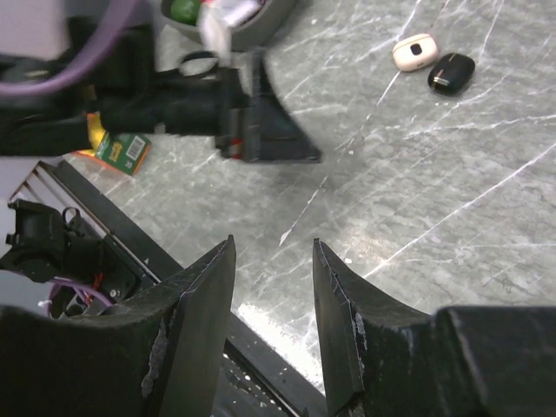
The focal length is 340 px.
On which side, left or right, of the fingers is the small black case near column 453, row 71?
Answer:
right
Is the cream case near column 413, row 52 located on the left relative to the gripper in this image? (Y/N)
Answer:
N
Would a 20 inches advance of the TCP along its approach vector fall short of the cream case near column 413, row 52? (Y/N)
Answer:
N
